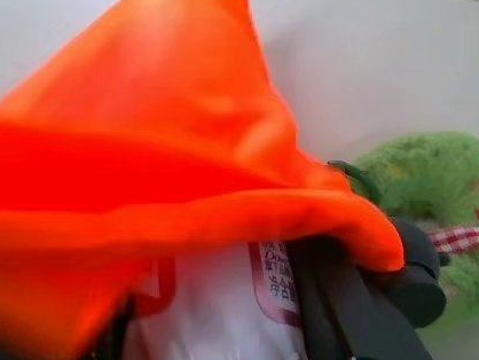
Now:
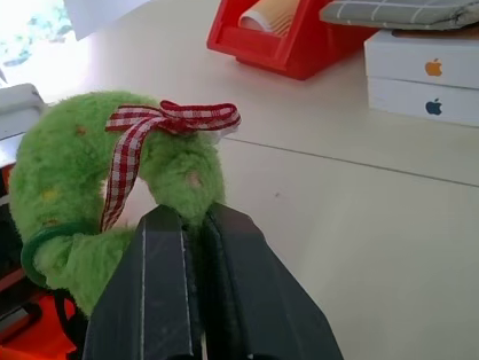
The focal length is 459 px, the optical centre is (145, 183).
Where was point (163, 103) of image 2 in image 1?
moved
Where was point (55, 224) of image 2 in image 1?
moved
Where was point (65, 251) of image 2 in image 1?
moved
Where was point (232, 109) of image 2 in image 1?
moved
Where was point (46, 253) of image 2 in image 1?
moved
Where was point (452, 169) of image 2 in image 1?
out of view
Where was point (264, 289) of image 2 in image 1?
on the gripper
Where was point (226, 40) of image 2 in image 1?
out of view
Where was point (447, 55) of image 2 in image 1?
out of view
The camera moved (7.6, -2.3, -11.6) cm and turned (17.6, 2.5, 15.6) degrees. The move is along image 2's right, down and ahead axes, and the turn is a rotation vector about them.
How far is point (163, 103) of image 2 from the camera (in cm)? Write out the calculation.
Same point in image 1: it moved, so can't triangulate
Estimated depth ≈ 10.3 cm
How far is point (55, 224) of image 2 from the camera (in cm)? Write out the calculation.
Same point in image 1: it moved, so can't triangulate
Estimated depth ≈ 10.8 cm
